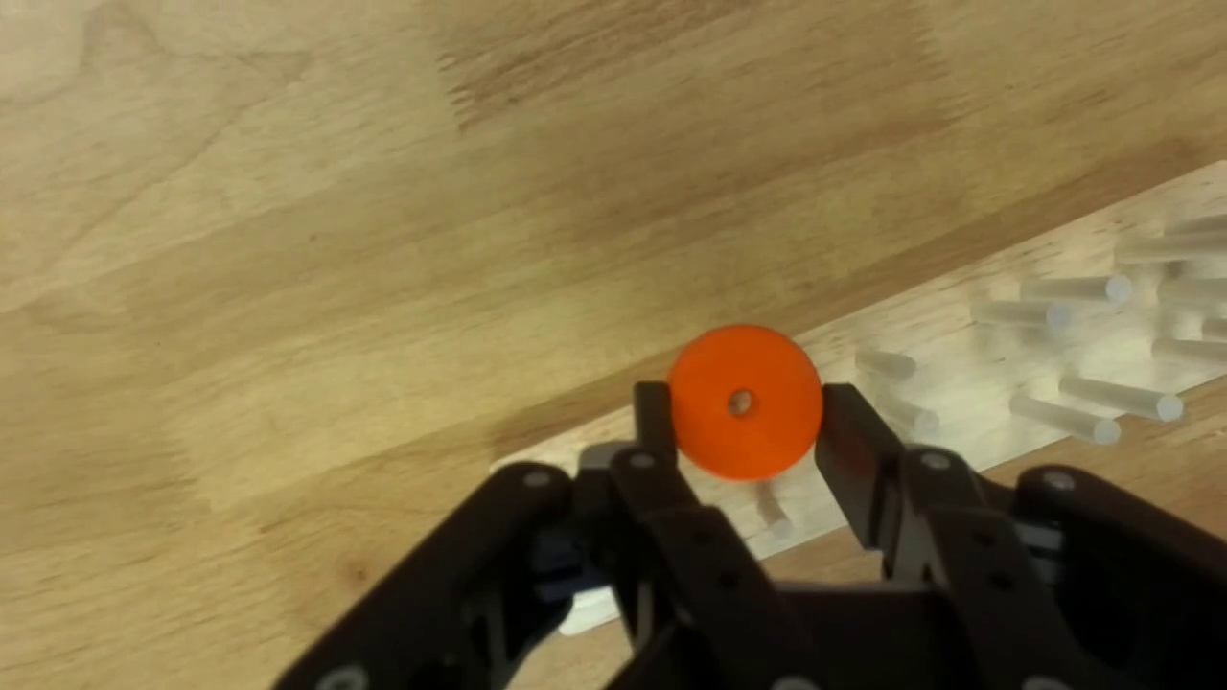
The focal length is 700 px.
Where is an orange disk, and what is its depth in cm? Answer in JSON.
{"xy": [762, 423], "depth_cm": 15.9}
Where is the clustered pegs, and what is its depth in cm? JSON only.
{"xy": [1121, 396], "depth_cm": 18.2}
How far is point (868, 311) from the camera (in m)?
0.200
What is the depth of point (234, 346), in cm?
20.5
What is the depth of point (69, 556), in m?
0.210
